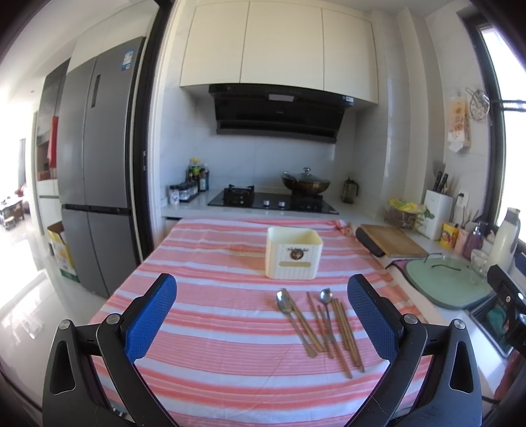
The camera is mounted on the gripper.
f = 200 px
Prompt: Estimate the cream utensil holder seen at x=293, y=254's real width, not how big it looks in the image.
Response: 6.3 inches

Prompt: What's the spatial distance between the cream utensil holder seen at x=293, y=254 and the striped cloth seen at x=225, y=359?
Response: 13.3 inches

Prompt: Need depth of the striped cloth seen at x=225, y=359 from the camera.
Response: 12.3 inches

